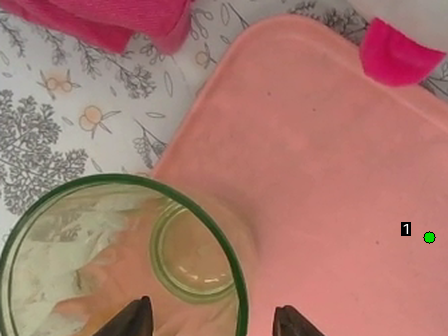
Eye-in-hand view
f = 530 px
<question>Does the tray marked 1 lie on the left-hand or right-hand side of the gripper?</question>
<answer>Right</answer>
